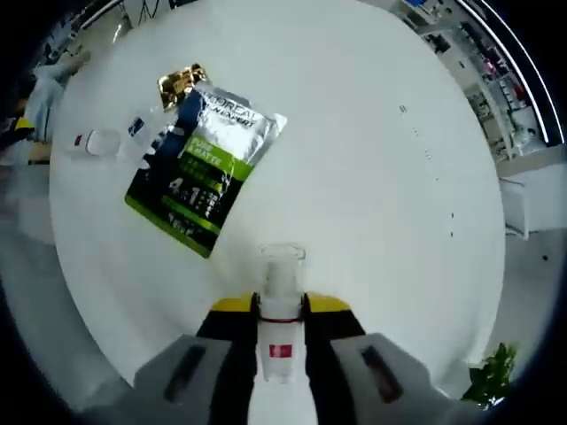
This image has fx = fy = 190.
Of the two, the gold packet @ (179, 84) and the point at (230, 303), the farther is the gold packet @ (179, 84).
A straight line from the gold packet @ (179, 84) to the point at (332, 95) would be 7.6 in long.
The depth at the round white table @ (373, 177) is 7.7 in.
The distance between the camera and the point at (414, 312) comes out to 7.8 in.
